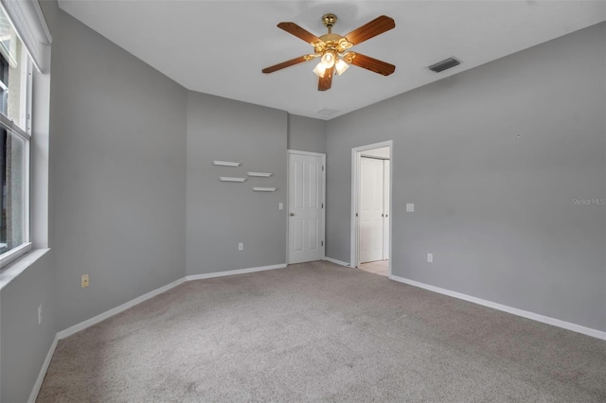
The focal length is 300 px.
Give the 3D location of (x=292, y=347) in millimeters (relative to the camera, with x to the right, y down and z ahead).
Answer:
(-87, 1168, 2381)

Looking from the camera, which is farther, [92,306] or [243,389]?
[92,306]

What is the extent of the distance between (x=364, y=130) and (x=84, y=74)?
372cm

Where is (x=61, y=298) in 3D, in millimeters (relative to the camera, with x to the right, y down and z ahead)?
(-1997, 801, 2461)

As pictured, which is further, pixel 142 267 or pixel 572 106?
pixel 142 267

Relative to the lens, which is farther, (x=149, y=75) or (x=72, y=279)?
(x=149, y=75)

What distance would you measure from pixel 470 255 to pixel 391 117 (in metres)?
2.22

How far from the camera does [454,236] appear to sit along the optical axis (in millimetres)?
3662

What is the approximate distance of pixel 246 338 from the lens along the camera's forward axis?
99.8 inches

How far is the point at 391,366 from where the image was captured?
2117 millimetres

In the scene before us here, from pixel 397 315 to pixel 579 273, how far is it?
1667mm

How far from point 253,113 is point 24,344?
391 cm

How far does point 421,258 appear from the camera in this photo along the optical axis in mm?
4027

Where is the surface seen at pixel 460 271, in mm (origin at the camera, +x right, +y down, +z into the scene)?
(1895, 848, 3584)

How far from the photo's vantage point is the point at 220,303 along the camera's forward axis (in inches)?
132

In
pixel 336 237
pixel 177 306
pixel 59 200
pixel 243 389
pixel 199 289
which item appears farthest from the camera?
pixel 336 237

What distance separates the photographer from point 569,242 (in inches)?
109

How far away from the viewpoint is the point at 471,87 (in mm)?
3504

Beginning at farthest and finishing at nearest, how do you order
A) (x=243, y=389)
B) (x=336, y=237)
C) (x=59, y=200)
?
(x=336, y=237)
(x=59, y=200)
(x=243, y=389)

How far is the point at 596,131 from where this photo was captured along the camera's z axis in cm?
262

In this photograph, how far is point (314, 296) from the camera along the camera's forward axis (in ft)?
11.8

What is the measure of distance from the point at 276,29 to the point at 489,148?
259cm

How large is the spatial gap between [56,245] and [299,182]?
3610mm
